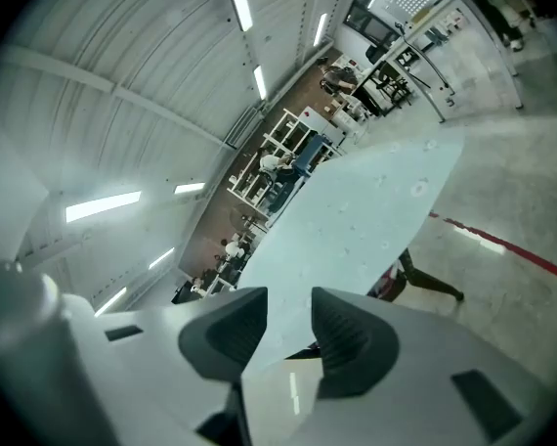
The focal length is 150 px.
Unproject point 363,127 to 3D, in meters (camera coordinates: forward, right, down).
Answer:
(2.854, 2.041, -2.315)

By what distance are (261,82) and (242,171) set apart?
2508 millimetres

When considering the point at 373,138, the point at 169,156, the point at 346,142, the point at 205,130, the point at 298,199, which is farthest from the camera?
the point at 346,142

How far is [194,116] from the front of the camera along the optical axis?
224.9 cm

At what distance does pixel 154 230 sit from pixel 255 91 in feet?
15.46

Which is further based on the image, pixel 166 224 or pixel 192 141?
pixel 166 224

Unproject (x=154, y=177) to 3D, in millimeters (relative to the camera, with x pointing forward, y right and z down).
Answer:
(2370, -2447, -858)

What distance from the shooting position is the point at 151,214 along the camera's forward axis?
2.71 meters

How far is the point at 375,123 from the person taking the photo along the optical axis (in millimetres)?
2245

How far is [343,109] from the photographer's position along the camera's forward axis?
387.9 centimetres

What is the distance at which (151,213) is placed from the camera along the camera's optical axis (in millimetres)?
2719

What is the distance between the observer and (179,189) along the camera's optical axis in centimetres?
285.1

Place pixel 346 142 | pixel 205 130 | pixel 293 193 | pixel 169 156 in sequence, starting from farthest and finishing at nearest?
pixel 346 142 > pixel 205 130 > pixel 169 156 > pixel 293 193

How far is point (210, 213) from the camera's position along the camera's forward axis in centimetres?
497.5

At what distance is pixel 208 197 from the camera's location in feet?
15.79

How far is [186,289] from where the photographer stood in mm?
2675

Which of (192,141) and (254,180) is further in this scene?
(254,180)

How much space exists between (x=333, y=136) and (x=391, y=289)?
4.78m

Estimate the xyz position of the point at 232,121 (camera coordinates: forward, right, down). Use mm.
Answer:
(3514, -1328, -2793)

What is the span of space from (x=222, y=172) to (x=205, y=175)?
22.00 inches

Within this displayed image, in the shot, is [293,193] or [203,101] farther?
[203,101]

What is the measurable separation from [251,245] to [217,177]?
8.609ft

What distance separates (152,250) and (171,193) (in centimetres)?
212.9
